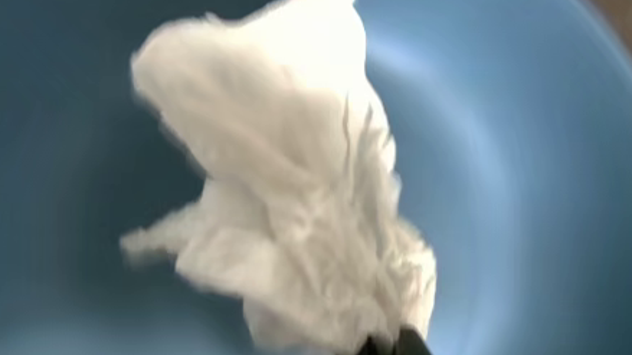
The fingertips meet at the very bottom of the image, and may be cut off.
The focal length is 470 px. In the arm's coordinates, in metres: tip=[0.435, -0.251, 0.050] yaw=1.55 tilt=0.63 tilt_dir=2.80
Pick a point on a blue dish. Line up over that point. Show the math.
Blue dish: pixel (77, 351)
Where the gripper would land: (338, 317)
Gap right in the image ≈ -0.071 m
Gap up in the image ≈ -0.007 m
Image right, in the arm's axes = (cos(yaw), sin(yaw)) = (cos(1.55), sin(1.55)) = (0.021, 1.000)
Image up, in the arm's axes = (-sin(yaw), cos(yaw)) = (-1.000, 0.021)
Move = gap right × image right + gap up × image up = -0.071 × (0.021, 1.000) + (-0.007) × (-1.000, 0.021) = (0.006, -0.071) m
Goal = tip + move = (0.435, -0.251) + (0.006, -0.071) = (0.441, -0.322) m
Distance to move = √(0.006² + (-0.071)²) = 0.071 m
Lined up already (within 0.02 m)? 0.071 ≥ 0.02, so no
